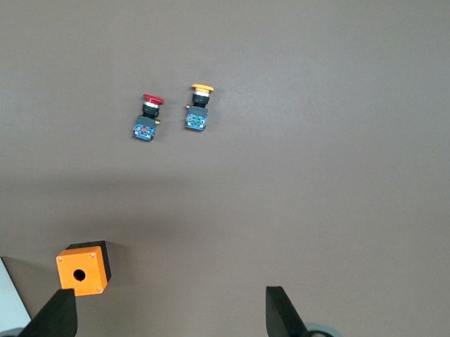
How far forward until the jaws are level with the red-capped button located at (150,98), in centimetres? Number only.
41.4
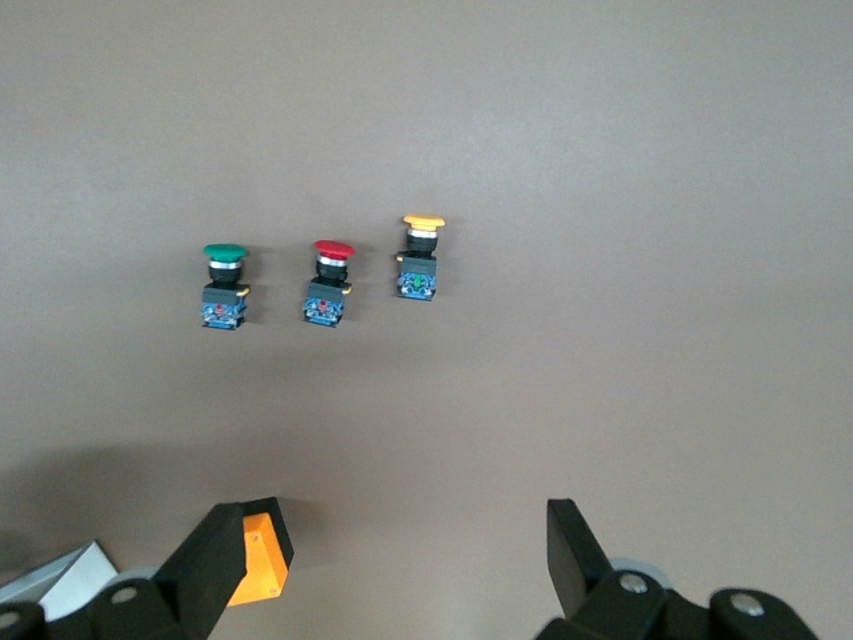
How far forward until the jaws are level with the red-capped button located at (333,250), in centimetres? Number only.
32.5
